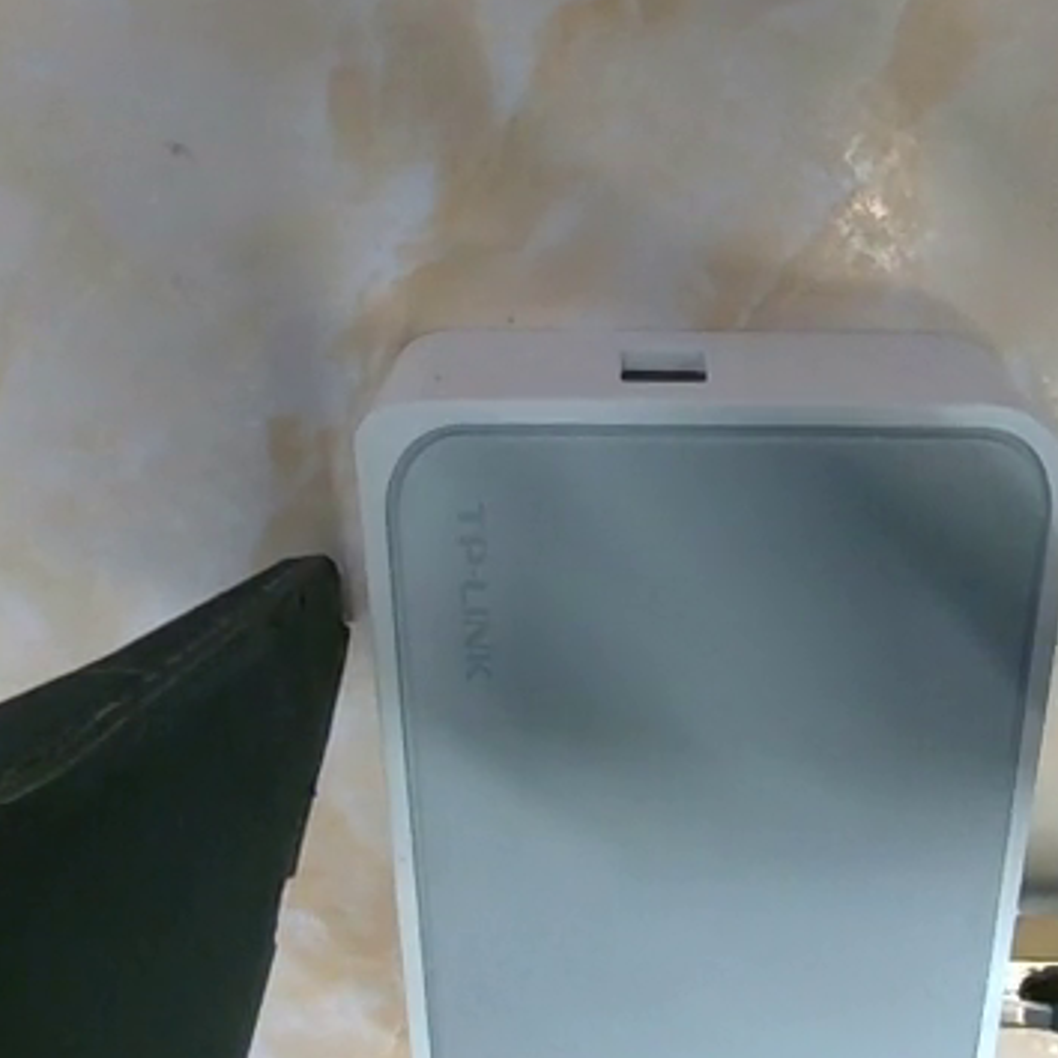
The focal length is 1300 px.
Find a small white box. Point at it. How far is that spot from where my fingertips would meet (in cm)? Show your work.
Where the fingertips would meet: pixel (694, 598), depth ≈ 14.9 cm
Small white box: pixel (721, 536), depth ≈ 12.3 cm
Ahead = object depth - fingertip depth = 12.3 - 14.9 = -2.6 cm
Right of the fingertips ≈ 0.3 cm
Down from the fingertips ≈ -0.9 cm
Straight-line distance = √(ahead² + right² + down²) = √((-2.6)² + 0.3² + (-0.9)²) = 2.8 cm
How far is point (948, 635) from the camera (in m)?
0.128
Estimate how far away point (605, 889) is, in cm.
13.8
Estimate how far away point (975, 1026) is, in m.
0.147
